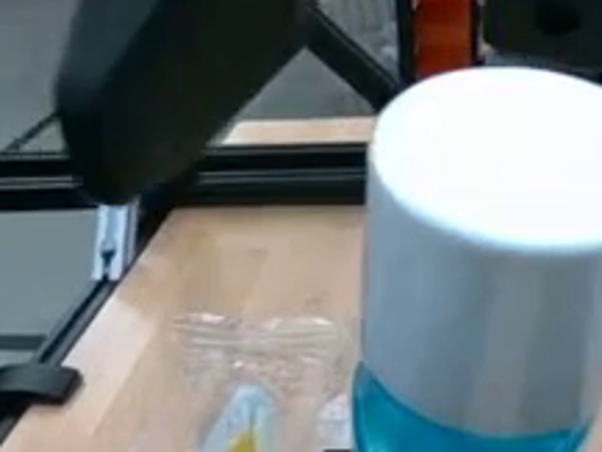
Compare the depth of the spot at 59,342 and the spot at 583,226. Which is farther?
the spot at 59,342

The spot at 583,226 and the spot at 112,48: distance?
3.7 cm

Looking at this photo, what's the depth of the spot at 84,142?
6.8 cm

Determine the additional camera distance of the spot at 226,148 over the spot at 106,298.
15.6 cm

